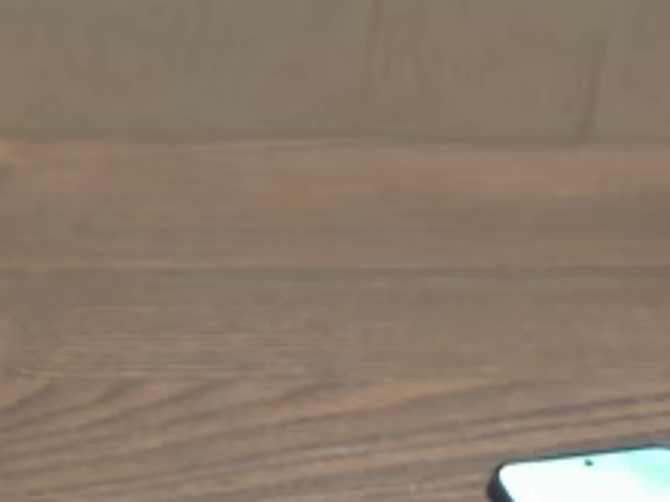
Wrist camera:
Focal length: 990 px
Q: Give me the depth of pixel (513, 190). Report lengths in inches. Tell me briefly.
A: It's 24 in away.
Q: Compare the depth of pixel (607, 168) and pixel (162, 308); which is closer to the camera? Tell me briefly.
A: Pixel (162, 308), it seems.
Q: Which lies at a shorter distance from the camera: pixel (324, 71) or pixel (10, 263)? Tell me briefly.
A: Pixel (10, 263) is closest.
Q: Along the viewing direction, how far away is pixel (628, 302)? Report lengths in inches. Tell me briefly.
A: It's roughly 20 in from the lens.
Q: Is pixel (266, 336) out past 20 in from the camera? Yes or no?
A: No
